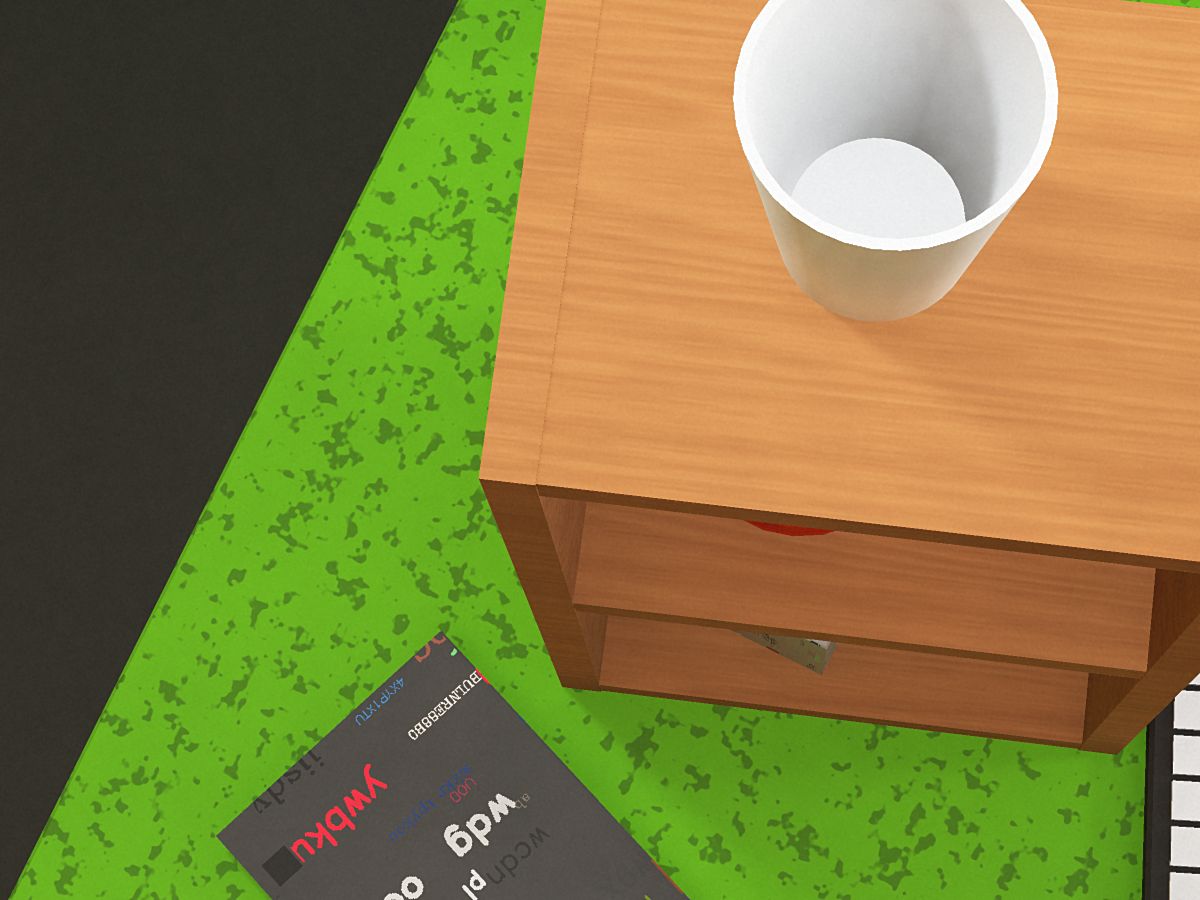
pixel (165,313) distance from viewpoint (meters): 1.96
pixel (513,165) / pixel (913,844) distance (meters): 0.35
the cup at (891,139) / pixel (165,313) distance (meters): 1.16
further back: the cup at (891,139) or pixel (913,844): pixel (913,844)
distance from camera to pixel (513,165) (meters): 1.30
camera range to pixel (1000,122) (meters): 0.80
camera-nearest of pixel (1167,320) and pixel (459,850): pixel (1167,320)
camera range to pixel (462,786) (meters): 1.22
